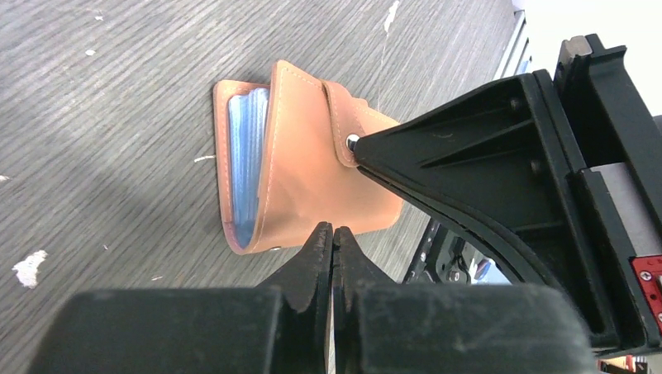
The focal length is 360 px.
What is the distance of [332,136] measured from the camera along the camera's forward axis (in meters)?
0.172

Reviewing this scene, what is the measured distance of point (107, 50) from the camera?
4.60 inches

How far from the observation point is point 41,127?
105 millimetres

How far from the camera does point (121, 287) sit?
127 mm

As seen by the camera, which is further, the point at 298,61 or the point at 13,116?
the point at 298,61

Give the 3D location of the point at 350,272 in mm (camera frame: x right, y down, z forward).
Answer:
(5, 22, 91)

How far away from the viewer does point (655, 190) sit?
0.092 metres

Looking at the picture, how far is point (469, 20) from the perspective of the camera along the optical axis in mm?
347

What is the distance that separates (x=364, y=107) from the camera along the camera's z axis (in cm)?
19.0

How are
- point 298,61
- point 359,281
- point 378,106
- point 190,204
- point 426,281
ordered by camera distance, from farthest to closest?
point 426,281
point 378,106
point 298,61
point 190,204
point 359,281

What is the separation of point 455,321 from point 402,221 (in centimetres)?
24.0

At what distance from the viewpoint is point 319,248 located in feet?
0.367

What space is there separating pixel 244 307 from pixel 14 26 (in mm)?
118

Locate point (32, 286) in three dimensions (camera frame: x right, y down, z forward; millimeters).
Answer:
(-88, 29, 105)

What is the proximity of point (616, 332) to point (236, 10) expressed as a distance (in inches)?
6.82

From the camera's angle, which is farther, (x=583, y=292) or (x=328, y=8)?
(x=328, y=8)

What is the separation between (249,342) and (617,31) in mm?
610

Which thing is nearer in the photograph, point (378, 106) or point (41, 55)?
point (41, 55)

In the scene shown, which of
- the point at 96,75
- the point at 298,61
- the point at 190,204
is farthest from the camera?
the point at 298,61

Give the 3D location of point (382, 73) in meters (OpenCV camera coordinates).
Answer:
(0.034, -0.075, 0.237)

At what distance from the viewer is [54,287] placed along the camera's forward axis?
10.9 cm

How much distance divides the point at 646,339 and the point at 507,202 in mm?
56

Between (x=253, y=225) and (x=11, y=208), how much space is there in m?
0.076
